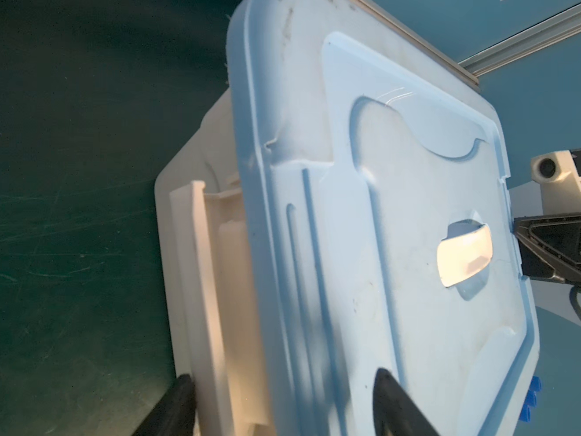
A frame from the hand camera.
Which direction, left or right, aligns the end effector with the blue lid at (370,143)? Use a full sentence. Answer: Measured against the claw, the blue lid at (370,143) lies right.
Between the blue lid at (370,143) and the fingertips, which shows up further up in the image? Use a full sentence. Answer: The blue lid at (370,143) is further up in the image.
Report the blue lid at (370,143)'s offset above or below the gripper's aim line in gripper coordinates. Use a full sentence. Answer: For the arm to point straight at the blue lid at (370,143), its up/down shift in the gripper frame is 2.1 inches up.
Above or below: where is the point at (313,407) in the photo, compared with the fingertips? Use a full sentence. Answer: The point at (313,407) appears below the fingertips in the photo.
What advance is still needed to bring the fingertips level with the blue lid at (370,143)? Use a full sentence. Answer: The axial distance from the jaws to the blue lid at (370,143) is 2.4 inches.
